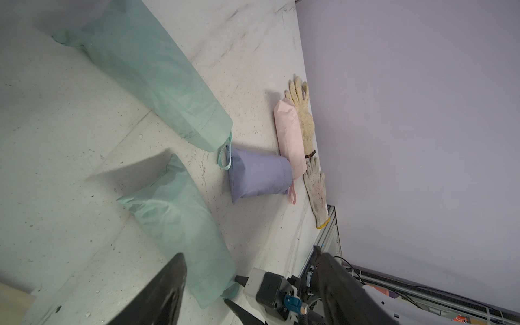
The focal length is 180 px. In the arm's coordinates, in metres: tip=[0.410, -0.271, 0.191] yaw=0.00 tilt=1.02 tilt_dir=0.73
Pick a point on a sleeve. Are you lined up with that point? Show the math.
Sleeve: at (174, 220)
Going straight down, the gripper lands at: (146, 226)
Error right in the picture ≈ 0.023 m
Error up in the picture ≈ 0.004 m
Picture right, in the arm's axes = (cos(yaw), sin(yaw)) = (cos(0.00), sin(0.00)) = (1.000, 0.000)
Picture up, in the arm's axes = (-sin(yaw), cos(yaw)) = (0.000, 1.000)
Move = error right × picture right + error up × picture up = 0.023 × (1.000, 0.000) + 0.004 × (0.000, 1.000) = (0.023, 0.004) m
Goal = tip + move = (0.410, -0.271) + (0.023, 0.004) = (0.433, -0.267) m
Length of the move = √(0.023² + 0.004²) = 0.023 m
Lined up (within 0.02 m)? 0.023 ≥ 0.02, so no
